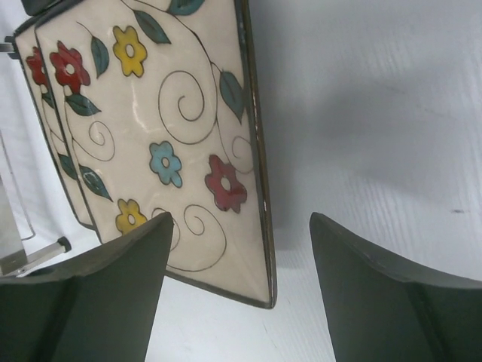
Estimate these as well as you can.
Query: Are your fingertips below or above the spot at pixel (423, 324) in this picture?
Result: above
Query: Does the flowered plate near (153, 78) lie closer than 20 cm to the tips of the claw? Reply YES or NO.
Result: YES
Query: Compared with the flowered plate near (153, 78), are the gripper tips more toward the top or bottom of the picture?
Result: bottom
